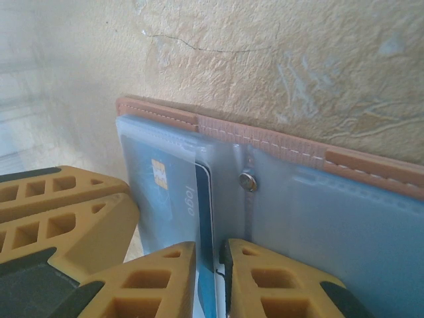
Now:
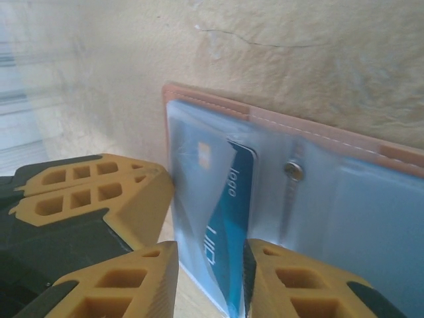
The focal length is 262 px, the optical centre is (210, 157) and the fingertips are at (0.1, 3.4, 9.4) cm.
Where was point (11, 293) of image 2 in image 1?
out of view
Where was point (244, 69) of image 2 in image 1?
[192, 77]
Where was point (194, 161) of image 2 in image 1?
[150, 180]
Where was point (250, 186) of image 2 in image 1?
[208, 203]
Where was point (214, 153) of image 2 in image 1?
[169, 170]
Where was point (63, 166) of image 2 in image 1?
[16, 181]
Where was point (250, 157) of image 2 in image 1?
[202, 173]
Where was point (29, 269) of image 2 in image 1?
out of view
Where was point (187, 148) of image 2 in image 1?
[141, 167]
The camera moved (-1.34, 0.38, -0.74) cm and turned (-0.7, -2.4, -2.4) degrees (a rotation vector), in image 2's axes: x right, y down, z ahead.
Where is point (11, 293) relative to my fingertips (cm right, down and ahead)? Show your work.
Match in image 1: out of view, so can't triangulate
Depth: about 9.9 cm
Right of the camera = (x - centre x) * depth / focal length = (11 - 210) * 9.9 / 262 = -7.5 cm
Down from the camera = (y - centre y) * depth / focal length = (293 - 157) * 9.9 / 262 = 5.1 cm
From the fingertips = (right, down, depth) - fingertips = (-7.5, 5.1, 9.9) - (0.1, 3.4, 9.4) = (-7.6, 1.7, 0.5) cm
Would closing now pinch that exact spot? no
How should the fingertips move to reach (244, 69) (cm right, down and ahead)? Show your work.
Match in image 1: (192, 77)
Lens distortion: small
Corrected for the turn = (192, 77) rotated by (0.7, 2.4, 2.4) degrees = (206, 73)
Shift in x = 206 - 244 = -38 px
Pixels from centre = 206 - 210 = -4 px
Depth = (focal length * move right - pixels from centre * move ahead) / shift = (262 * (-1.34) - (-4) * (-0.74)) / (-38) = (-351.08 - 2.96) / (-38) = -354.04 / (-38) = 9.3 cm
Right of the camera = (x - centre x) * depth / focal length = (244 - 210) * 9.3 / 262 = 1.2 cm
Down from the camera = (y - centre y) * depth / focal length = (69 - 157) * 9.3 / 262 = -3.1 cm
From the fingertips = (right, down, depth) - fingertips = (1.2, -3.1, 9.3) - (0.1, 3.4, 9.4) = (1.1, -6.5, -0.1) cm
Would closing now pinch that exact spot? no
